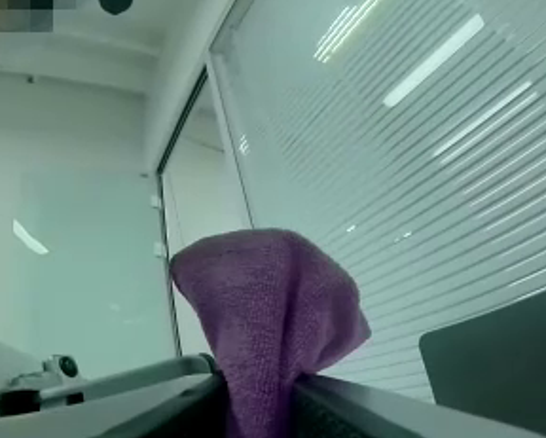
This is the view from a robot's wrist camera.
> Which lies at a shorter distance from the camera: the surface at (x=44, y=298) or the purple cloth at (x=256, y=393)?
1: the surface at (x=44, y=298) 2: the purple cloth at (x=256, y=393)
2
> Does the surface at (x=46, y=207) fall at a range of less than 240 centimetres from the camera?
1: No 2: Yes
2
> How far away from the viewer does the surface at (x=23, y=158) sit?
1: 150.2 centimetres 2: 310.3 centimetres
1
> If I'm looking through this camera, how far away is the surface at (x=107, y=35)?
1: 132.3 centimetres 2: 195.4 centimetres 3: 89.6 centimetres 4: 60.7 centimetres
2
> Which one's nearer, the surface at (x=355, y=359) or the surface at (x=236, y=402)?
1: the surface at (x=236, y=402) 2: the surface at (x=355, y=359)
1
> Guess how far the surface at (x=279, y=347) is from the lens.
1: 9.9 centimetres 2: 5.2 centimetres
1
